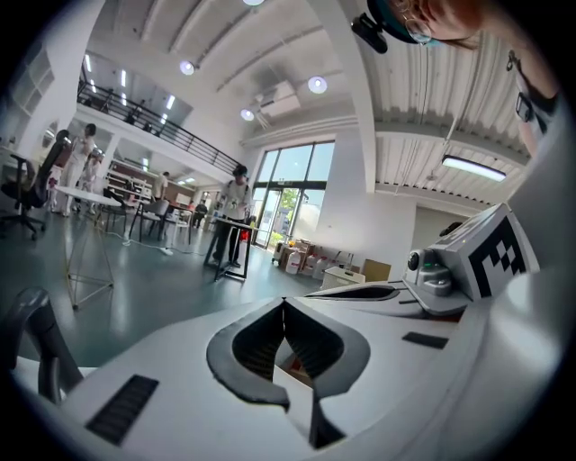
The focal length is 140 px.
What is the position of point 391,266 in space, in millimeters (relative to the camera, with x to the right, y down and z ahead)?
(2448, 894, 2599)

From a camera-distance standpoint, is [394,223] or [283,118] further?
[283,118]

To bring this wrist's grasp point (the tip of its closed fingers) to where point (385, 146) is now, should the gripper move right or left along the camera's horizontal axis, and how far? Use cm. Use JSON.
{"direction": "right", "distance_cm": 169.0}

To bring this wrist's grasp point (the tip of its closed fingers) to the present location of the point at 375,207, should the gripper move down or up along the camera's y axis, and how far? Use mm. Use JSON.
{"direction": "up", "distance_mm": 567}

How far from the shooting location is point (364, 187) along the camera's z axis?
126.25 inches

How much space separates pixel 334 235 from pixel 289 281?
1.83 m

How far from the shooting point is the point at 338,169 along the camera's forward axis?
12.033 ft

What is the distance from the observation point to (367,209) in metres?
3.12

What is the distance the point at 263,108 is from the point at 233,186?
13.376ft

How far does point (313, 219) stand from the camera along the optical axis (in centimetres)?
416.0

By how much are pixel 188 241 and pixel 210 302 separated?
7.432 ft

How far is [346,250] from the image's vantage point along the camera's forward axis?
127.37 inches

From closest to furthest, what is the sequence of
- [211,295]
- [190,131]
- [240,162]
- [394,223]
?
[211,295], [394,223], [190,131], [240,162]

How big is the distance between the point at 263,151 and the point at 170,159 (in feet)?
13.12

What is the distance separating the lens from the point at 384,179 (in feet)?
9.00

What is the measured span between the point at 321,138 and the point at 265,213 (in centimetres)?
353.7

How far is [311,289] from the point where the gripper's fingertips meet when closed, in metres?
2.39

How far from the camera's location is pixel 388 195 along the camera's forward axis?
2.88 metres

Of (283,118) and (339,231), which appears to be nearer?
(339,231)

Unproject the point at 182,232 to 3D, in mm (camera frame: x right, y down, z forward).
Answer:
(-2866, 130, 3272)

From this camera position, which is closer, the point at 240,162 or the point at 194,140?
the point at 194,140

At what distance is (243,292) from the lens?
148.9cm

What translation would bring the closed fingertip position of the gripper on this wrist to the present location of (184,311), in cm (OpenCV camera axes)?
(-79.6, 59.5, 70.9)

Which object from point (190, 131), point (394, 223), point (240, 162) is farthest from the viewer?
point (240, 162)

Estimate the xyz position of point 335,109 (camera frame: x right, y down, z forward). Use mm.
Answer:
(1677, -3988, 3558)

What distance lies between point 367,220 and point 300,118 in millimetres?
4362

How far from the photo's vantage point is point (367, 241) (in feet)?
9.86
